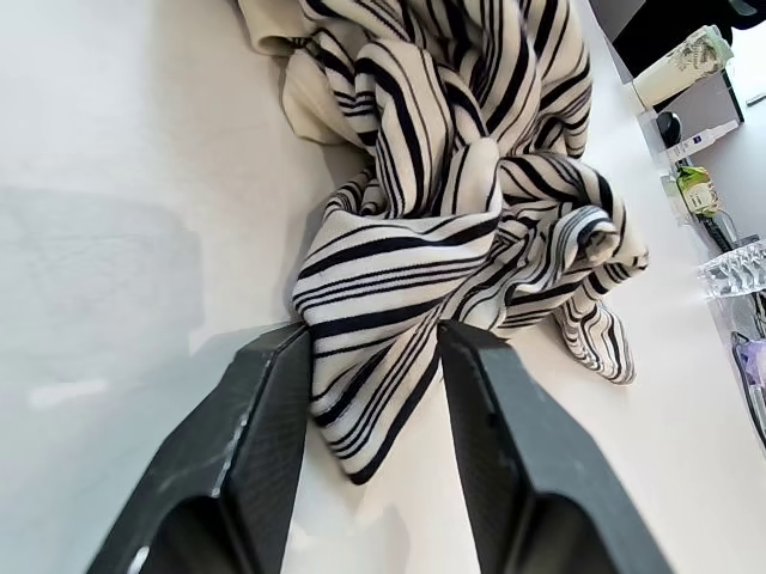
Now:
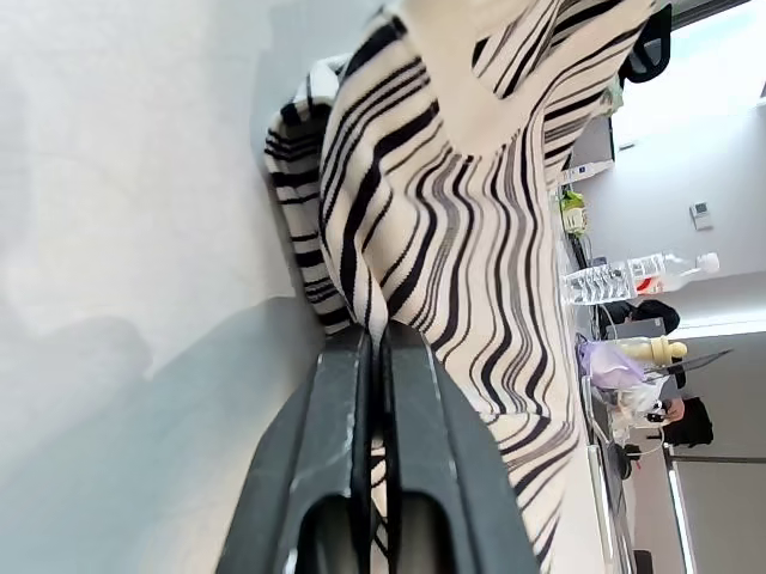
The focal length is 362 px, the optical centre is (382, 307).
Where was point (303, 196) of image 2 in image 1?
moved
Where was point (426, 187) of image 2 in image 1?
moved
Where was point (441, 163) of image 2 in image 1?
moved
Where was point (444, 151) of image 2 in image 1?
moved
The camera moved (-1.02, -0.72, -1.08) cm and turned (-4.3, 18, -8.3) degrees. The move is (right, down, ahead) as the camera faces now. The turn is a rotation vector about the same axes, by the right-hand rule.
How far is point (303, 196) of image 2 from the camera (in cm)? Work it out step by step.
In image 1: it moved, so can't triangulate
Estimated depth ≈ 10.6 cm
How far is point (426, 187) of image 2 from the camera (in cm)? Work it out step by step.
In image 1: it moved, so can't triangulate
Estimated depth ≈ 10.8 cm
